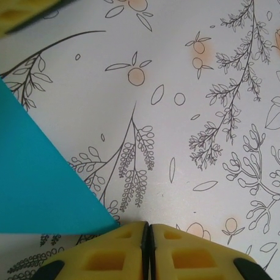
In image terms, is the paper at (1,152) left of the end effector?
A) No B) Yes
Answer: B
